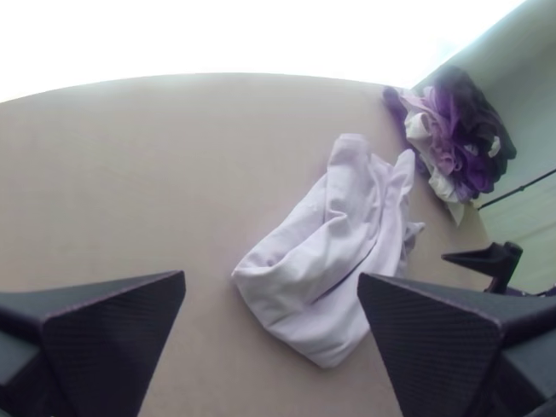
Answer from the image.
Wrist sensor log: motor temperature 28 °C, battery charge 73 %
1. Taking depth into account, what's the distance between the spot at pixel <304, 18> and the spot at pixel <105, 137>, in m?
0.464 m
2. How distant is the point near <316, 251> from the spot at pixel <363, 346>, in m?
0.172 m
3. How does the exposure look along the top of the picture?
The top of the picture is overexposed to almost pure white.
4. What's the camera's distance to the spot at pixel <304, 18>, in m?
0.515 m
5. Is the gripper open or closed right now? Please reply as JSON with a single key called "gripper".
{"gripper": "open"}
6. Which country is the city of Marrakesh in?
Marrakesh is in Morocco.
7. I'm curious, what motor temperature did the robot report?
The robot reported a motor temperature of 28 °C.
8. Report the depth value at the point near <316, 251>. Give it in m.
0.298 m
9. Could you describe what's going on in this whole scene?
A crumpled piece of pale lavender fabric lies on a plain beige surface, with two dark gripper fingers in the foreground. Behind it, toward the upper right, is a heap of cloth in purple, lilac, white and dark shades. Another dark, pincer-like object is visible at the right edge, and the area along the top is very bright.
